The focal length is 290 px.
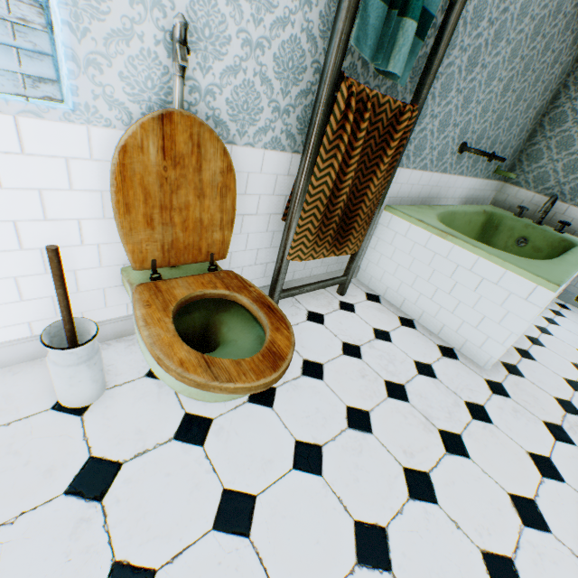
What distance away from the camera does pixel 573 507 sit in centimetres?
155

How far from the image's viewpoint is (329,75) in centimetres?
144

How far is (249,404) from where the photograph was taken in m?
1.60

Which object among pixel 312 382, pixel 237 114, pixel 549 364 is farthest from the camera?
pixel 549 364

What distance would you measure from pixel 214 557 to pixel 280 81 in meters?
2.13

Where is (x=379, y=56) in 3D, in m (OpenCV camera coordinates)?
(0.47, -1.20, 1.49)

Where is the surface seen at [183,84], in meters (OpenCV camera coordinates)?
(-0.44, -0.85, 1.20)

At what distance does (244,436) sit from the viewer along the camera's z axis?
1446 millimetres

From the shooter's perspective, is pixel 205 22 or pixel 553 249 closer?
pixel 205 22

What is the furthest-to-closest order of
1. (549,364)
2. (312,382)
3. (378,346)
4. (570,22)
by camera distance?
1. (570,22)
2. (549,364)
3. (378,346)
4. (312,382)

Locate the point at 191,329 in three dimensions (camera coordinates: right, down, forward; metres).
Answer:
(-0.53, 0.22, 1.58)

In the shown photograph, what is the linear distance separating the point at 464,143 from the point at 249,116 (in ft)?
8.56

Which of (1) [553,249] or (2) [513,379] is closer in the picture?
(2) [513,379]

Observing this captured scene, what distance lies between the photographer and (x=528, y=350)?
279 centimetres

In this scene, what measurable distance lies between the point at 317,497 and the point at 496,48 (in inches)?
144

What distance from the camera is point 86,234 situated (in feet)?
4.45

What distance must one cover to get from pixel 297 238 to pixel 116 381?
52.6 inches

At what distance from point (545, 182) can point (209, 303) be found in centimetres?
502

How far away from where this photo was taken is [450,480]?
4.95ft

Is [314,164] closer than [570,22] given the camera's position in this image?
Yes

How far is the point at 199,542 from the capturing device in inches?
42.4

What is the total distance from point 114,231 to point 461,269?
2.48 metres

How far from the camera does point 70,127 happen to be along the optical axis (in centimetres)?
112
